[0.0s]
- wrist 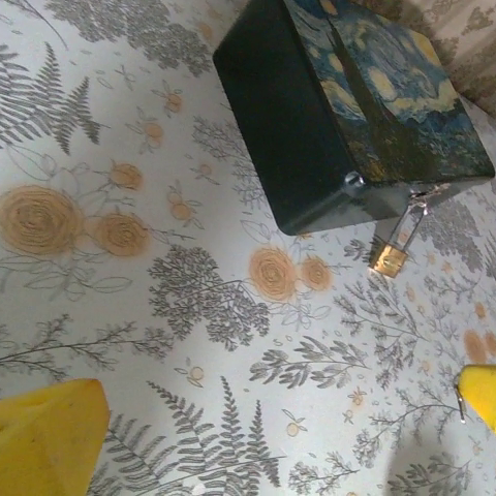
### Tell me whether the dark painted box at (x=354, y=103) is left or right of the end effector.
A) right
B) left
A

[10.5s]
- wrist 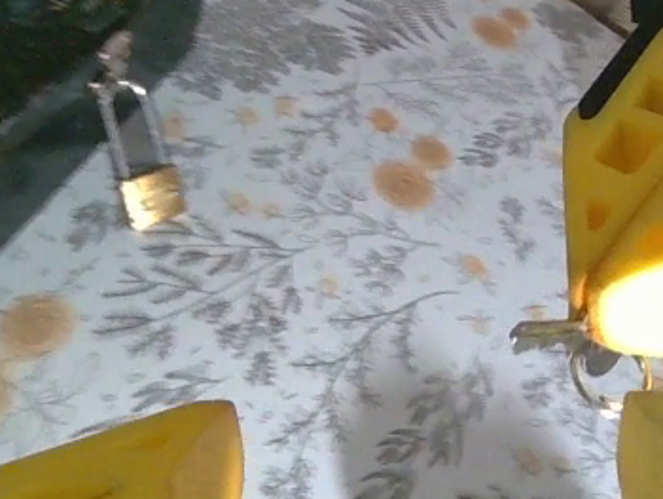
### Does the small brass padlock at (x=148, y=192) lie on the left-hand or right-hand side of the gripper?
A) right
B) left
B

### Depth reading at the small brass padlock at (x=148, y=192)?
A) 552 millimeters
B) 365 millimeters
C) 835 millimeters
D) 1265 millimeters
B

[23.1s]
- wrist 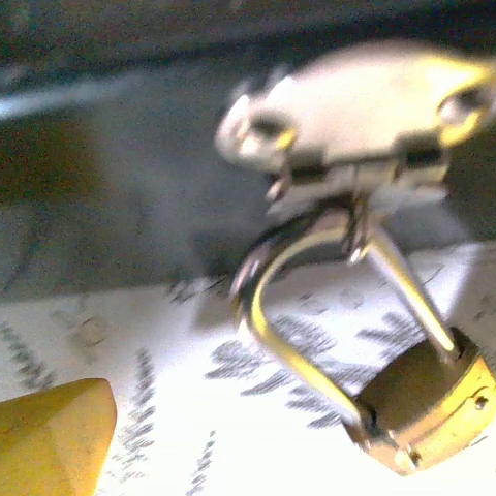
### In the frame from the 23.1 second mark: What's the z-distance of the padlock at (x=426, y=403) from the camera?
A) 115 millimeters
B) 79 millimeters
B

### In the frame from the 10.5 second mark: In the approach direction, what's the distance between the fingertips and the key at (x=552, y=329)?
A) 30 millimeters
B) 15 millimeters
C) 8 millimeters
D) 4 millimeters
A

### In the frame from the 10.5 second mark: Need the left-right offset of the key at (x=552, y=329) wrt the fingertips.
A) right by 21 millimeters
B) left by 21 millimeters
A

